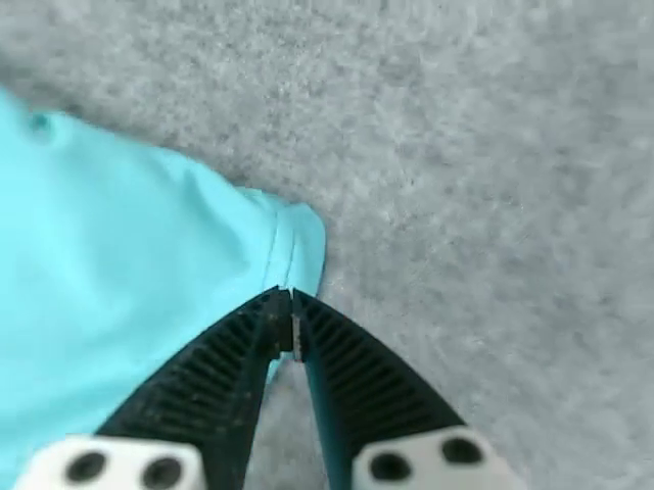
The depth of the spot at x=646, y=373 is 21.4 cm.
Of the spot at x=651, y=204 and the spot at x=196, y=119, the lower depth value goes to the spot at x=196, y=119.
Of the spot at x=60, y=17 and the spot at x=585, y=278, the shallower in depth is the spot at x=60, y=17.
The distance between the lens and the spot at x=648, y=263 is 19.9 cm.
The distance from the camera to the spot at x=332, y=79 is 15.6 cm.
